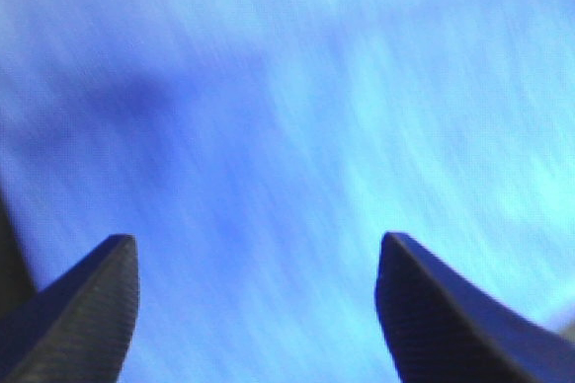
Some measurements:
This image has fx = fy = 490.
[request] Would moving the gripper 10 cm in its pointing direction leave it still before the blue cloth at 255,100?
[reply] no
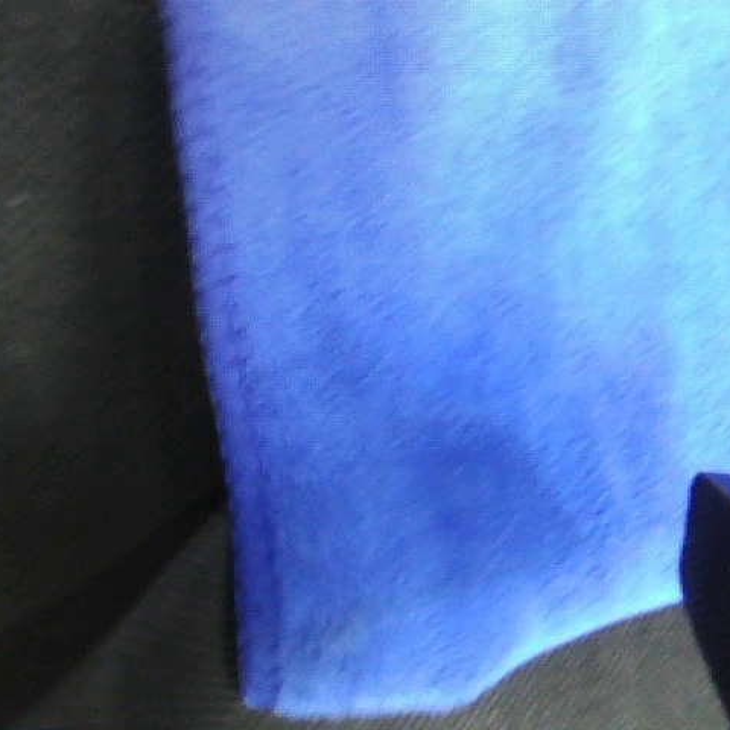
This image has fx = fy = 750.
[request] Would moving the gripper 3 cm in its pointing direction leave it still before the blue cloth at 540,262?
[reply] no
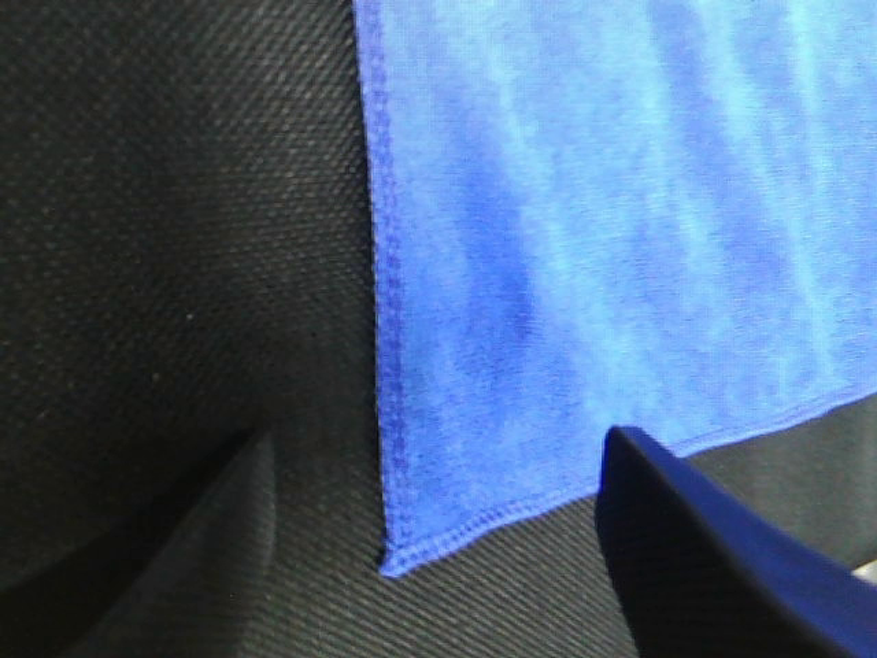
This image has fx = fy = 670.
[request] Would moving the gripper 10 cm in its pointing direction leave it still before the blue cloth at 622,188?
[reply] no
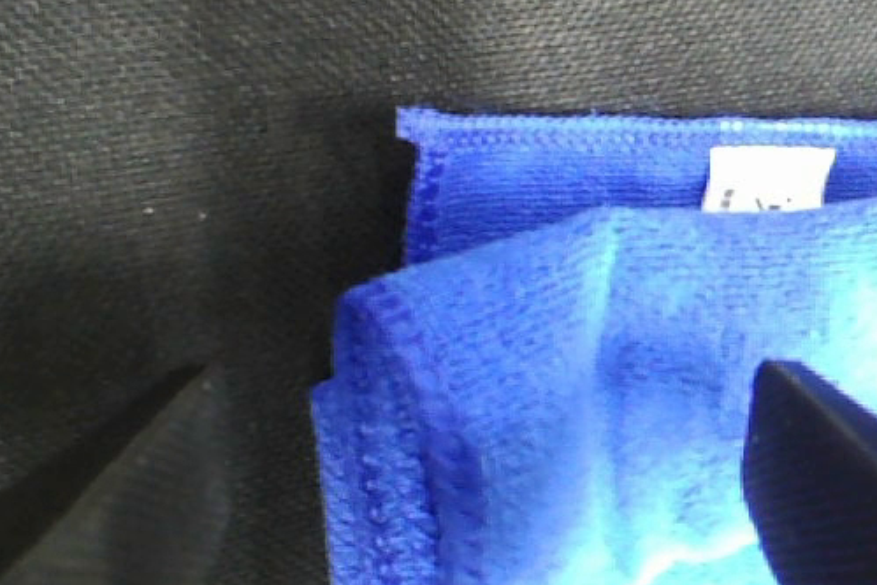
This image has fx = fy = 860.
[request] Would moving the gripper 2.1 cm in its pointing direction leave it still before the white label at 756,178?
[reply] yes
